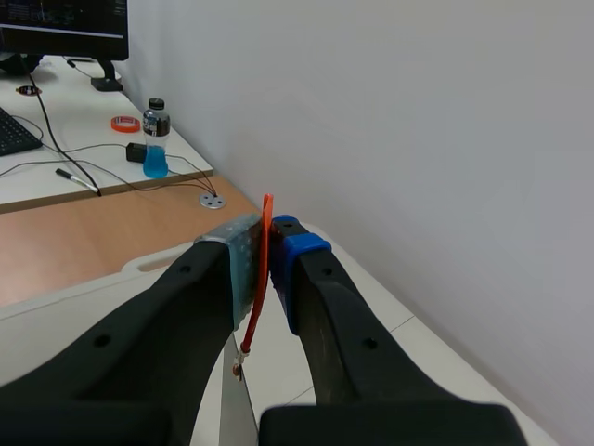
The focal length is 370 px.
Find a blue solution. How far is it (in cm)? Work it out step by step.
Position in the image: (155, 167)
Edge pixels: (155, 146), (155, 177)
Size in pixels = 177 - 146 = 31 px
Real size ≈ 8.9 cm
Distance from the camera = focal length × real size / size in pixels = 370 × 8.9 / 31 = 106.2 cm
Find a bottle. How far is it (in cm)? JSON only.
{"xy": [155, 120], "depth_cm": 94.0}
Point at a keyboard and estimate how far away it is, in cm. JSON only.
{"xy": [17, 139], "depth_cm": 98.8}
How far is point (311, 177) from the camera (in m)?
0.860
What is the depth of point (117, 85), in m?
1.435
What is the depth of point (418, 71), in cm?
60.6
